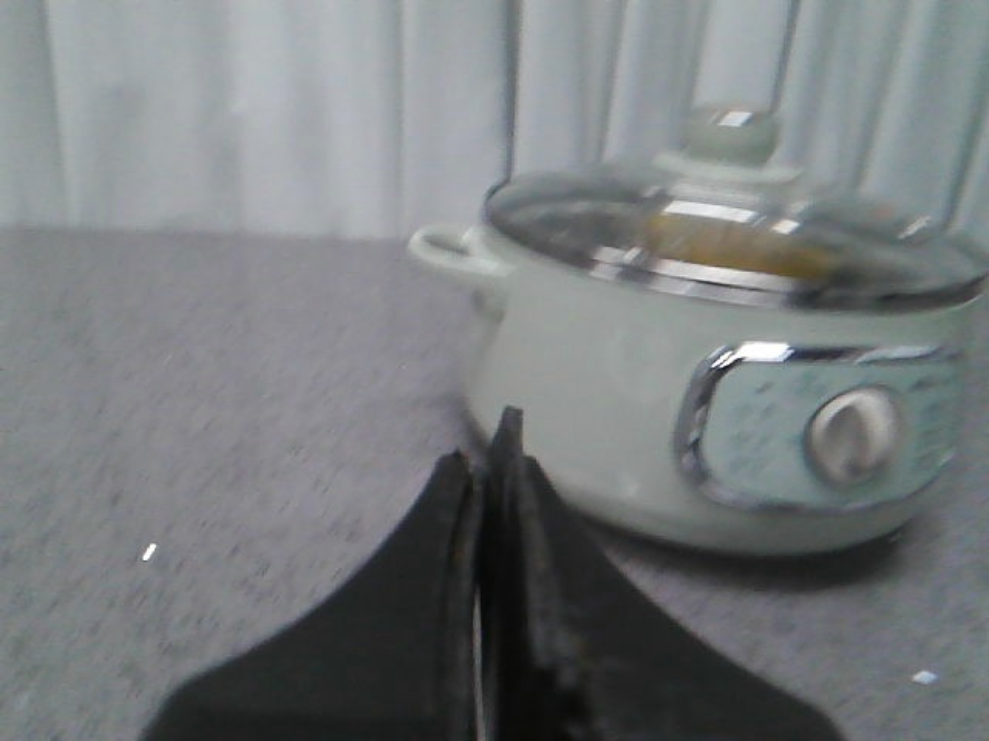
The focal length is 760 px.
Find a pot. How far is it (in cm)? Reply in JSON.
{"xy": [727, 340], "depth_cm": 28.5}
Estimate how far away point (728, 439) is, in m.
0.292
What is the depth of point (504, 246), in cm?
34.0
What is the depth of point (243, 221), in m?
0.776
